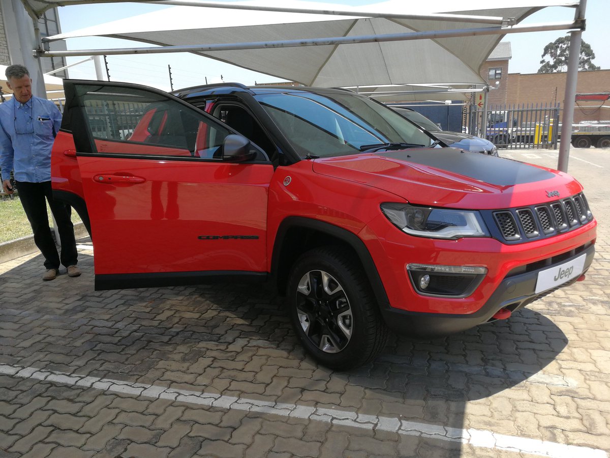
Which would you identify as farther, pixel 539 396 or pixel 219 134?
pixel 219 134

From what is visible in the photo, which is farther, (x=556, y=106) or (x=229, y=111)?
(x=556, y=106)

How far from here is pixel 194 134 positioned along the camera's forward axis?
3.29 m

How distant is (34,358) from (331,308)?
221 cm

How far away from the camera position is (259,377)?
9.95 ft

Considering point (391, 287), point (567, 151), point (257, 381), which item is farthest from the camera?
point (567, 151)

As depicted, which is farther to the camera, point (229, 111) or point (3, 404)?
point (229, 111)

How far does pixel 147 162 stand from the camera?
3.24 metres

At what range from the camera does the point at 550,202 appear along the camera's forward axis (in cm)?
273

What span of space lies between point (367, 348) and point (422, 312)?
0.46 metres

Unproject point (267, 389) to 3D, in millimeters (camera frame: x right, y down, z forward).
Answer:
(-228, 981, 2893)

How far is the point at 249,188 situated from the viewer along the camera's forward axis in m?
3.18

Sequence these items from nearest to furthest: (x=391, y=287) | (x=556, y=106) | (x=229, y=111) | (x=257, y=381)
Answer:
(x=391, y=287), (x=257, y=381), (x=229, y=111), (x=556, y=106)

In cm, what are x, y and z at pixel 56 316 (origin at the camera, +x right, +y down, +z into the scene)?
(-217, 77, 413)

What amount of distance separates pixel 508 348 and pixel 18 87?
4.95 meters

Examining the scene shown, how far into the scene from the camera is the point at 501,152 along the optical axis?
61.7ft

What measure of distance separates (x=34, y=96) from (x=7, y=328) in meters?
2.38

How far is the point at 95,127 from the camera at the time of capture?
3.28 meters

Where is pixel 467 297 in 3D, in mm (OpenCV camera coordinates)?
(834, 354, 2428)

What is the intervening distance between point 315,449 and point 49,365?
207cm

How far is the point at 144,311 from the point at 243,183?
1733 millimetres

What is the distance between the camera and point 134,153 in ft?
10.8

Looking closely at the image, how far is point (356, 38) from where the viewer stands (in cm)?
459
